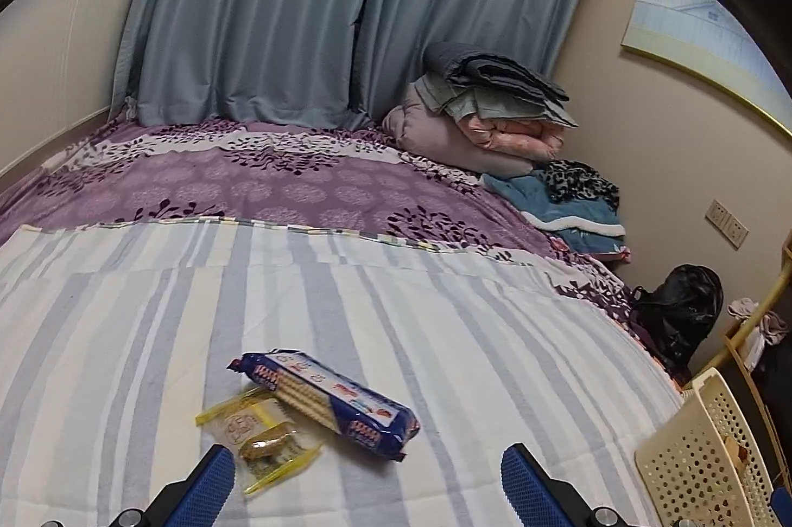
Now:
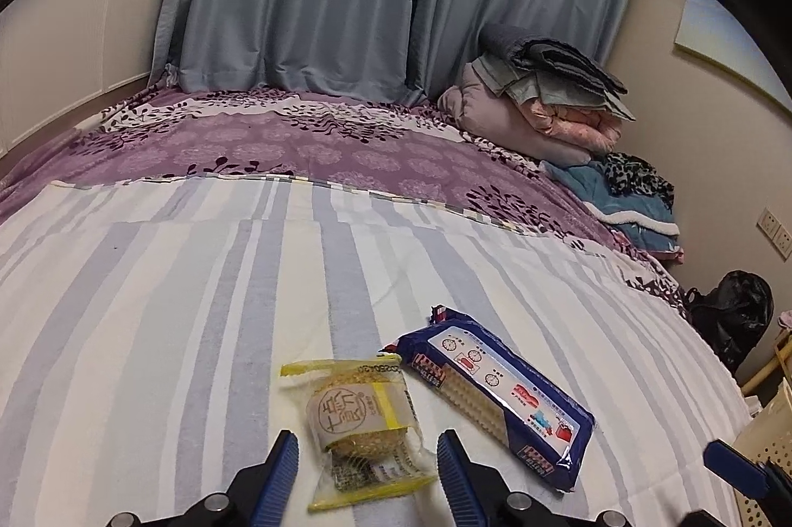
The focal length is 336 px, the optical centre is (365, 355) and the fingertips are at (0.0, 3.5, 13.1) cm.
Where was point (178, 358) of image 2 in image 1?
[109, 380]
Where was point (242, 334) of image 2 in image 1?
[150, 362]
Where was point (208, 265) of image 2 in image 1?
[135, 309]
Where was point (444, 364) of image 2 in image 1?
[278, 369]
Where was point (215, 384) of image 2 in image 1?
[128, 398]
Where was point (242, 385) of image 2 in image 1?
[145, 398]
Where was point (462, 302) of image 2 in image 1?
[320, 329]
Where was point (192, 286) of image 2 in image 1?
[122, 328]
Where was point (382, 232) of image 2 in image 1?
[273, 272]
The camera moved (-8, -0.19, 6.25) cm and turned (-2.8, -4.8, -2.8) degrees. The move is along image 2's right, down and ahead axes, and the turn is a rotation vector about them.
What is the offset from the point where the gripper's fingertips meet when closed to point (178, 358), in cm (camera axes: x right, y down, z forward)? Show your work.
Match in image 1: (109, 380)
Lens distortion: too large to triangulate
Estimated depth ≈ 14.8 cm
Right of the camera ≈ -9.2 cm
Down from the camera ≈ 0.1 cm
Offset = (right, down, depth) - fingertips = (-9.2, 0.1, 14.8) - (0.0, 3.5, 13.1) = (-9.2, -3.4, 1.7) cm
Between the fingers? no
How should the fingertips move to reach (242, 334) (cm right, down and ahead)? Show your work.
Match in image 1: (150, 362)
Lens distortion: too large to triangulate
Estimated depth ≈ 16.6 cm
Right of the camera ≈ -6.4 cm
Down from the camera ≈ -1.1 cm
Offset = (right, down, depth) - fingertips = (-6.4, -1.1, 16.6) - (0.0, 3.5, 13.1) = (-6.4, -4.6, 3.5) cm
Between the fingers? no
